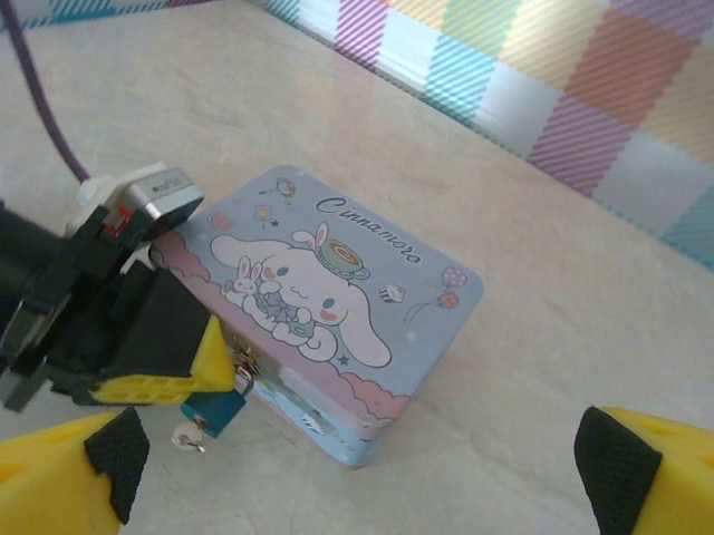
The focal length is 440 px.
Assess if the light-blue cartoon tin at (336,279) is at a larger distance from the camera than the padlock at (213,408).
Yes
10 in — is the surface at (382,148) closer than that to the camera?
No
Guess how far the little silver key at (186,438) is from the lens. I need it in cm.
21.4 cm.
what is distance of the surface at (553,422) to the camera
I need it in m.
It's roughly 0.305 m from the lens.
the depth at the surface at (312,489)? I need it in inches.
That's 10.0 in.
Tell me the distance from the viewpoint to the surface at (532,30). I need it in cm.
Maybe 48.1 cm.
